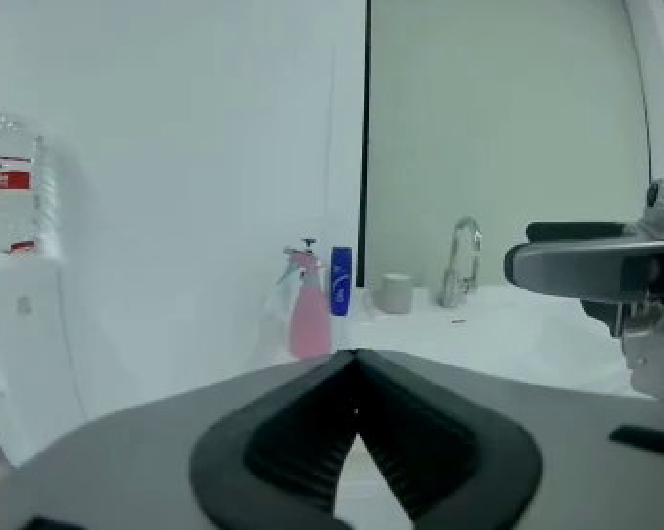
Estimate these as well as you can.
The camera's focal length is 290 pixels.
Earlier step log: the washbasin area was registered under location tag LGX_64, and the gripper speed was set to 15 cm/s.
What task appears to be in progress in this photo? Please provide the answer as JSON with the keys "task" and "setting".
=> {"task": "possibly handling or tidying items around a washbasin", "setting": "washroom"}
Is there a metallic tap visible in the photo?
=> Yes, there is.
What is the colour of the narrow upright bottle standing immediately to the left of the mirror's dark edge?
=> The narrow upright bottle is blue.
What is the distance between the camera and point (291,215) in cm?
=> Roughly 78.4 cm.
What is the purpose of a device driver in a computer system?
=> A device driver enables the operating system to communicate with a particular hardware device.
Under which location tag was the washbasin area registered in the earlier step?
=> The washbasin area was registered under location tag LGX_64.
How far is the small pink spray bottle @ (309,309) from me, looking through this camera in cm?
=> Roughly 54.1 cm.
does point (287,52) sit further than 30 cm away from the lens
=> Yes.
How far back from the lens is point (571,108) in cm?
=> Roughly 84.7 cm.
